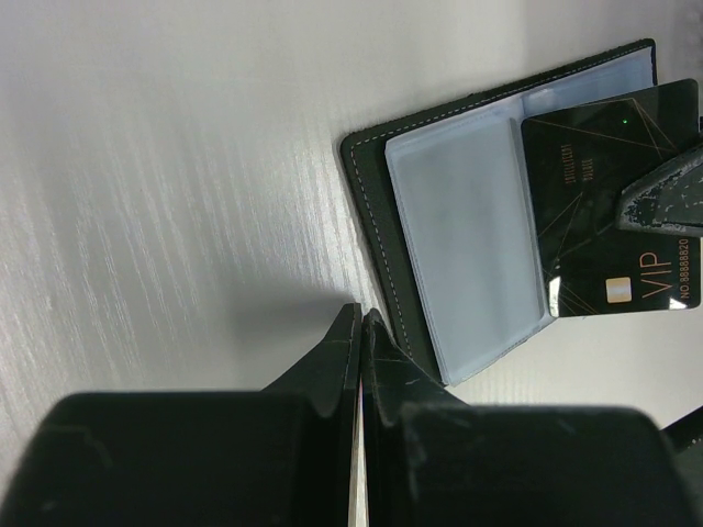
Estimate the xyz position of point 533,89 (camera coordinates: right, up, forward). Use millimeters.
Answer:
(66, 66, 161)

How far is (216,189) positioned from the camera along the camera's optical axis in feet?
0.407

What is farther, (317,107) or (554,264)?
(554,264)

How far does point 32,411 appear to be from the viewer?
0.115 m

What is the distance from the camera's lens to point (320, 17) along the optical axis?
0.418ft

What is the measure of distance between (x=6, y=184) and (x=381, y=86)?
10.8 centimetres

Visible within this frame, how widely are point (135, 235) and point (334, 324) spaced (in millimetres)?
61

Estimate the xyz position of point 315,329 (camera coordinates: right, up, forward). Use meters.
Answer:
(-0.014, -0.022, 0.146)

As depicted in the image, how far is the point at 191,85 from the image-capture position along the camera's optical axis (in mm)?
116

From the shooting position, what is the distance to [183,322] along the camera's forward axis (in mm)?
127

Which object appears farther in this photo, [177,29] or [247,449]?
[177,29]

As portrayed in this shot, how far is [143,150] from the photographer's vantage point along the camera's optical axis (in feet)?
0.375

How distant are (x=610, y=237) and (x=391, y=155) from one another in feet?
0.295

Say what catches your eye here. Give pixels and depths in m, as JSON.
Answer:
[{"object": "card holder", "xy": [460, 210], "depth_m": 0.155}, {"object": "table", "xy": [166, 166], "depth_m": 0.117}, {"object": "credit cards", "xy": [599, 220], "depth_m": 0.159}]

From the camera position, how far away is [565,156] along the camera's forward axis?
0.517ft

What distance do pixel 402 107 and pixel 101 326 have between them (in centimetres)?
11.4

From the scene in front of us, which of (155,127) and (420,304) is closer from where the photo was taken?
(155,127)

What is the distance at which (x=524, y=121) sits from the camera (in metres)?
0.159
